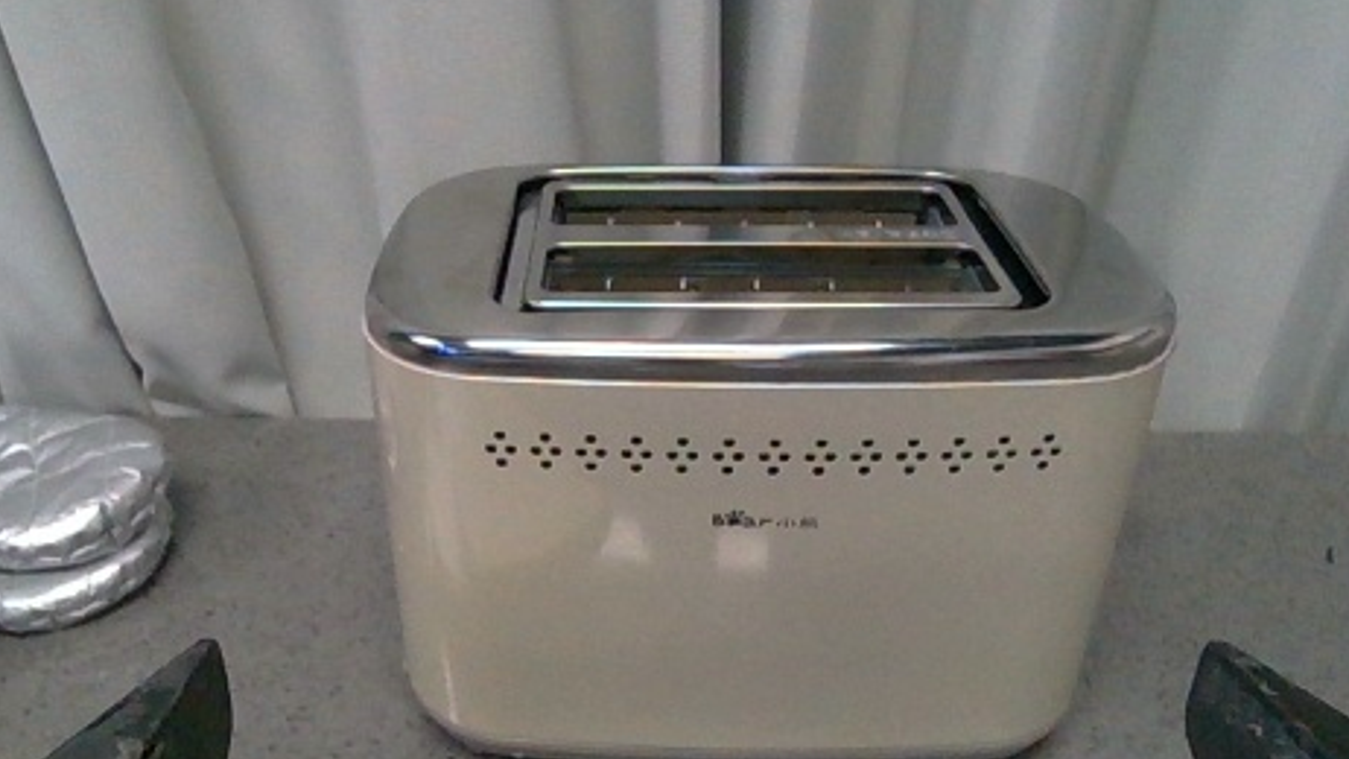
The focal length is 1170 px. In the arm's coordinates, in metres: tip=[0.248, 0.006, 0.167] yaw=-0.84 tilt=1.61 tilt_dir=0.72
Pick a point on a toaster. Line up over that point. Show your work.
Toaster: at (766, 544)
Spot straight below the gripper: below the picture
Gap right in the picture ≈ 0.042 m
Gap up in the picture ≈ 0.218 m
Picture right, in the arm's axes = (cos(yaw), sin(yaw)) = (cos(-0.84), sin(-0.84)) = (0.667, -0.745)
Picture up, in the arm's axes = (-sin(yaw), cos(yaw)) = (0.745, 0.667)
Move = gap right * picture right + gap up * picture up = 0.042 * (0.667, -0.745) + 0.218 * (0.745, 0.667) = (0.190, 0.114) m
Target = tip + move = (0.248, 0.006) + (0.190, 0.114) = (0.438, 0.120) m
Length of the move = sqrt(0.190^2 + 0.114^2) = 0.222 m
Already lined up (within 0.02 m)? 0.222 >= 0.02, so no
